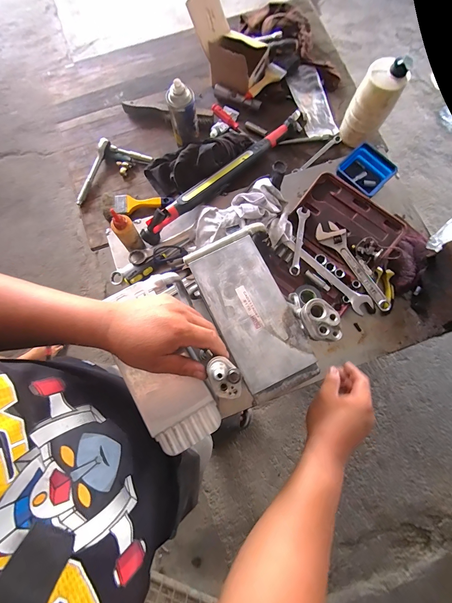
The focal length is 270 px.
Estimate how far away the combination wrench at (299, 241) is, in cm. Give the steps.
Edges: (303, 207), (295, 276)
Physical size across the line of sight ~ 15.9 cm
Apparent size = sqrt((303 - 295)**2 + (276 - 207)**2) = 69 px
Depth = focal length * physical size / apparent size = 270 * 15.9 / 69 = 62.2 cm
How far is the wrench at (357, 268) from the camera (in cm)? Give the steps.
Edges: (318, 224), (391, 305)
Physical size across the line of sight ~ 25.1 cm
Apparent size = sqrt((391 - 318)**2 + (305 - 224)**2) = 109 px
Depth = focal length * physical size / apparent size = 270 * 25.1 / 109 = 62.2 cm
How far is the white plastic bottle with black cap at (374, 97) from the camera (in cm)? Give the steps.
Edges: (399, 57), (348, 147)
Physical size across the line of sight ~ 25.5 cm
Apparent size = sqrt((399 - 348)**2 + (147 - 57)**2) = 103 px
Depth = focal length * physical size / apparent size = 270 * 25.5 / 103 = 66.8 cm
